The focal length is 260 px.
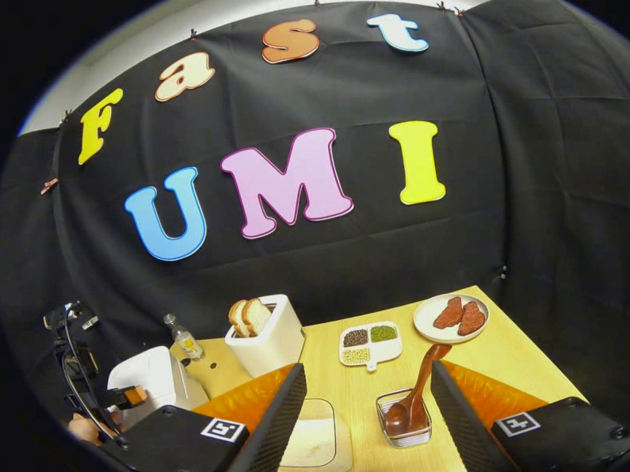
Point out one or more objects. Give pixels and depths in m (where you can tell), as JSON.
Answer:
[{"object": "wooden spoon", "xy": [420, 387], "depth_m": 0.280}, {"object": "clear rice tub", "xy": [317, 443]}, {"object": "yellow table", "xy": [521, 359], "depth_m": 0.313}, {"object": "wire chopstick holder", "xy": [404, 431]}]

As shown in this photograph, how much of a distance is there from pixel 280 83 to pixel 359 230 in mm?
606

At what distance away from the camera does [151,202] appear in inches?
29.65

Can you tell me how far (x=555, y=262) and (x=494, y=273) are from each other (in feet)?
0.913

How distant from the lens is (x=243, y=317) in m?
0.528

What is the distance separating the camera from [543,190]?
0.573m

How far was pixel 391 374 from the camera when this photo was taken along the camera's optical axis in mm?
441

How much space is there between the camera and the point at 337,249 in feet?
2.596

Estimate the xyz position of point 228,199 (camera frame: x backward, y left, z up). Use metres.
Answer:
(-0.767, 0.276, 0.133)

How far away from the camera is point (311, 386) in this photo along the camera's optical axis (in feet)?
1.578

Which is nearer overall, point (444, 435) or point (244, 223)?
point (444, 435)

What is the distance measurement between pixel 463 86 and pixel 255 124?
732mm

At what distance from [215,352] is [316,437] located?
528 mm

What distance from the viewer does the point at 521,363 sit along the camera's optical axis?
0.306 meters

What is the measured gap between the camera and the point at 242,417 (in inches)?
3.05

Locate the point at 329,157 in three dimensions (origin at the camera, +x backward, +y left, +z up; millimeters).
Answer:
(-726, -35, 263)

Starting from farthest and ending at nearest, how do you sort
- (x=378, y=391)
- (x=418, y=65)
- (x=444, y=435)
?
(x=418, y=65)
(x=378, y=391)
(x=444, y=435)

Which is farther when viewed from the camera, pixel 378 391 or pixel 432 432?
pixel 378 391
